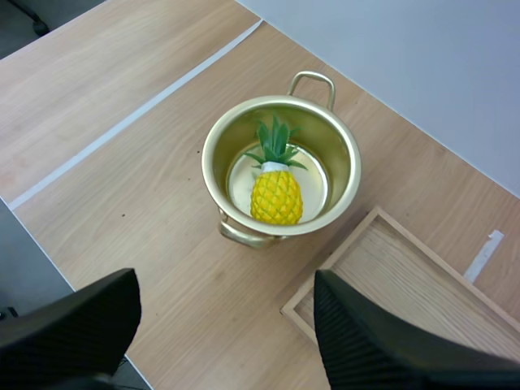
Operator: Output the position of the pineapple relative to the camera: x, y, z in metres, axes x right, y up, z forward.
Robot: 0.016, -0.006, 0.325
